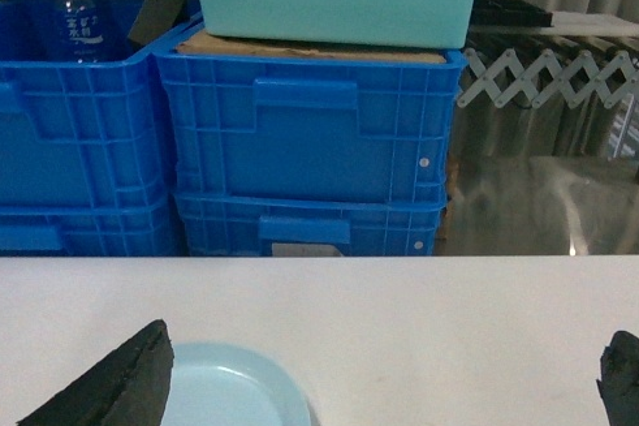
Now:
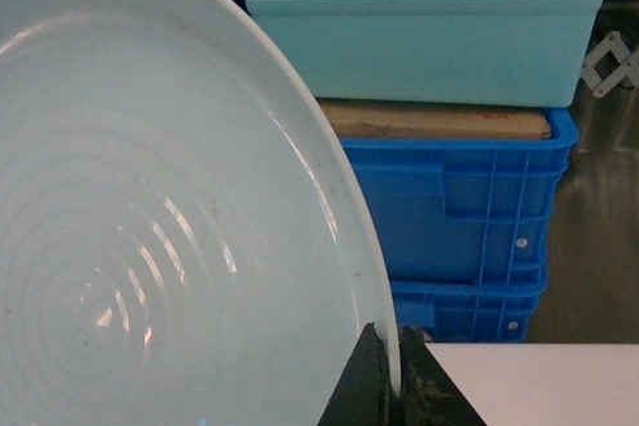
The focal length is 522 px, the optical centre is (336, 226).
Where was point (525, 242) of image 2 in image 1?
[427, 162]
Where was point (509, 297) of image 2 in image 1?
[414, 212]
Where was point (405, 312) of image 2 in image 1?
[324, 228]
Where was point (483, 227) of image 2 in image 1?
[391, 145]
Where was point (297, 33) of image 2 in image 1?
out of view
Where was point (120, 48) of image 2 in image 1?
out of view
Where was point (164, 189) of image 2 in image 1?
out of view
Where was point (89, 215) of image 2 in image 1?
out of view
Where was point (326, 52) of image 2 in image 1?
out of view
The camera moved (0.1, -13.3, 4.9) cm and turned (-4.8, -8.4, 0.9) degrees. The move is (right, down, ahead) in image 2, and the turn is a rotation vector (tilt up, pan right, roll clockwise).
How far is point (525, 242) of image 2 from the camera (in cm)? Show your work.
In image 1: (427, 162)
Lens distortion: small
Without the rotation = (427, 162) rotated by (4.8, 8.4, -0.9) degrees = (509, 112)
Shift in y = 112 − 242 = -130 px
Pixels from centre = 112 − 226 = -114 px
Depth = (focal length × move down − pixels from centre × move ahead) ÷ shift = (522 × (-13.3) − (-114) × 4.9) ÷ (-130) = (-6942.6 − (-558.6)) ÷ (-130) = -6384 ÷ (-130) = 49.1 cm
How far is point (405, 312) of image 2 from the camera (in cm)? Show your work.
In image 1: (324, 228)
Lens distortion: small
Without the rotation = (324, 228) rotated by (4.8, 8.4, -0.9) degrees = (401, 184)
Shift in y = 184 − 312 = -128 px
Pixels from centre = 184 − 226 = -42 px
Depth = (focal length × move down − pixels from centre × move ahead) ÷ shift = (522 × (-13.3) − (-42) × 4.9) ÷ (-128) = (-6942.6 − (-205.8)) ÷ (-128) = -6736.8 ÷ (-128) = 52.6 cm
